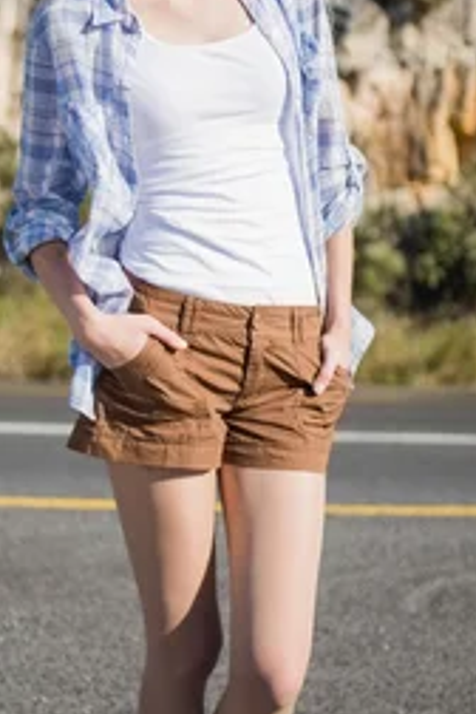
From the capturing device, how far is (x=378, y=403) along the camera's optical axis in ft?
33.3

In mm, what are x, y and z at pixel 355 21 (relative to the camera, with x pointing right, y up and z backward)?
(1933, 5491, -22459)

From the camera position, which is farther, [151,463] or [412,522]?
[412,522]

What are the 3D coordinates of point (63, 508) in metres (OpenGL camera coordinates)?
(-0.77, -0.67, -6.28)

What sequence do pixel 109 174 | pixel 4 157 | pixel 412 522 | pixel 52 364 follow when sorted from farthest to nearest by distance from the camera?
pixel 4 157
pixel 52 364
pixel 412 522
pixel 109 174

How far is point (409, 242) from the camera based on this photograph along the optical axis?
19186mm

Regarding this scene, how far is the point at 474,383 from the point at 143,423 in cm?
915

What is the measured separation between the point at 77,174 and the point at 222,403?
504 mm

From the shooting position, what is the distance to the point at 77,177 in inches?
102

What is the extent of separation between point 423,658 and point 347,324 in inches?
83.0

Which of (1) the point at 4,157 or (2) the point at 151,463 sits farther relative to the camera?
(1) the point at 4,157

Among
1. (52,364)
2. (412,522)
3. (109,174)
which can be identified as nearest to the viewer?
(109,174)

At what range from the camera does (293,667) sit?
258cm

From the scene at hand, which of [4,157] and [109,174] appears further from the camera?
[4,157]

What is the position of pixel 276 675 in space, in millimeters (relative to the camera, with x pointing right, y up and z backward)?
(67, -563, -2563)

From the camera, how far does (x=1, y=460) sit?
24.0 ft

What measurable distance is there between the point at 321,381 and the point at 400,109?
20.1m

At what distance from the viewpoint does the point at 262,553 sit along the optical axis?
255 centimetres

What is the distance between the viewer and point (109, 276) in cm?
250

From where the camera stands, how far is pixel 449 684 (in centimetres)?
431

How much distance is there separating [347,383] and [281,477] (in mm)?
259

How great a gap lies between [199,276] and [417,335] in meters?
10.7

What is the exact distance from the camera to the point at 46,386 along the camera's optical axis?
10786mm
